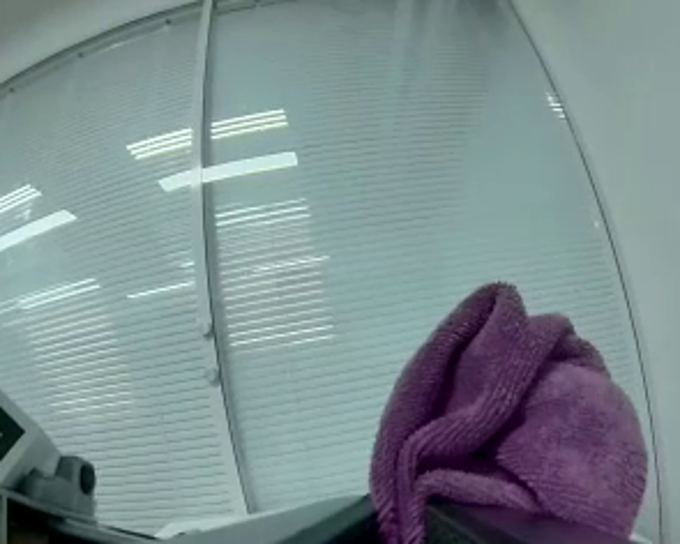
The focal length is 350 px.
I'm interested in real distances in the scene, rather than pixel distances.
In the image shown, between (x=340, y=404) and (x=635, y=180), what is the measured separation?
988 mm

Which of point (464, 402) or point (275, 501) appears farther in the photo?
point (275, 501)

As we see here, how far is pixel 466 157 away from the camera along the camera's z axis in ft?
3.037

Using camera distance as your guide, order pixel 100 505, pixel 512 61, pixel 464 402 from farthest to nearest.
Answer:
pixel 512 61, pixel 100 505, pixel 464 402

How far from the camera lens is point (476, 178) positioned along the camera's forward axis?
0.907m

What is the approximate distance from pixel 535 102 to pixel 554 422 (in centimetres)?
121.7

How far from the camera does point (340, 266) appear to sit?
860mm

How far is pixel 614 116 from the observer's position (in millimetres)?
787

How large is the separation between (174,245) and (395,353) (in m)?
0.625

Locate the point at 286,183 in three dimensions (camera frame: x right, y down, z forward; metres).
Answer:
(-0.142, -0.235, 0.927)

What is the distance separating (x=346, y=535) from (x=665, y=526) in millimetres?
1246

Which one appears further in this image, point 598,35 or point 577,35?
point 577,35

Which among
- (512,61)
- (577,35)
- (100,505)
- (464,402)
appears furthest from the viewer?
(512,61)

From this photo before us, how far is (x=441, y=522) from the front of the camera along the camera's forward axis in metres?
0.078

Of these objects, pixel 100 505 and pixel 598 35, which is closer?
pixel 100 505

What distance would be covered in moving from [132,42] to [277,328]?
1.201 metres

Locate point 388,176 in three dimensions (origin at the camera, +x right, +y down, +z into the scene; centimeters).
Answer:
(12.5, -25.7, 91.8)

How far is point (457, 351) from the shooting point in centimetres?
9.9

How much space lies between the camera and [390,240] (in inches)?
34.26

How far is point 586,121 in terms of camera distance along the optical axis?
89.6 centimetres

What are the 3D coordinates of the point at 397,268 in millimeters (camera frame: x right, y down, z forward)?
(141, -10, 850)

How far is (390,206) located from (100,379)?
2.869ft

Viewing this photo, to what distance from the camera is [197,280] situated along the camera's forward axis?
0.844 m
